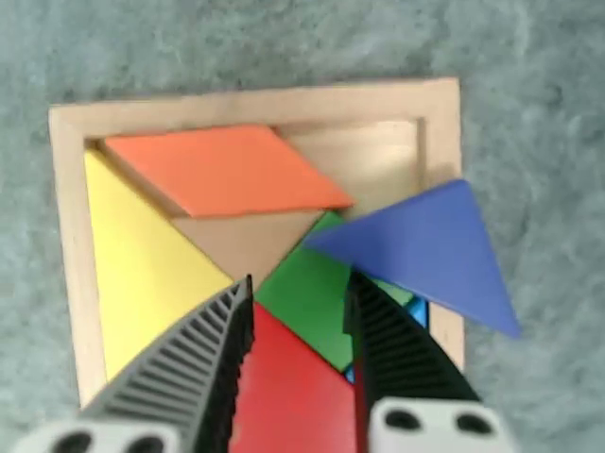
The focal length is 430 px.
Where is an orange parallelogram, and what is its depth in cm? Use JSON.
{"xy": [228, 170], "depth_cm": 12.5}
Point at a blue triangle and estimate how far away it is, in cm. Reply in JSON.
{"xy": [425, 249], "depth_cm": 12.1}
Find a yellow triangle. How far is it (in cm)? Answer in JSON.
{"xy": [143, 265], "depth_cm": 12.9}
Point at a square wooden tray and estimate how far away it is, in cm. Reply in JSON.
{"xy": [66, 189], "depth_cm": 12.9}
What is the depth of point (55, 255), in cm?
14.2
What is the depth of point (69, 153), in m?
0.128
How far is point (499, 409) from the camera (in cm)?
13.9
